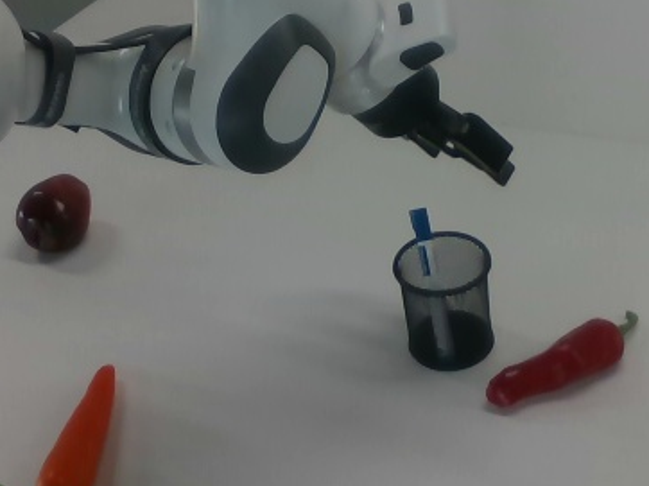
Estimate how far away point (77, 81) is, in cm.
76.3
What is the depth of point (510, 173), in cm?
94.3
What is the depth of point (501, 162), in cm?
90.1
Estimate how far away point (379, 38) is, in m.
0.814
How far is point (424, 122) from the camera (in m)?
0.880
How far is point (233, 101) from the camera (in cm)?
72.4
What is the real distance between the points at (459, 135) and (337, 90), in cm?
11.3
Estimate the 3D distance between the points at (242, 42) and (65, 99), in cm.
13.3
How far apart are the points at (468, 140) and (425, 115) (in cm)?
4.0
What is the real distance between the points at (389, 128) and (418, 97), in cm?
3.5
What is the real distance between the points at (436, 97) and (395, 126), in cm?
4.1
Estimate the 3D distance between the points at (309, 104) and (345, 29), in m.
0.072
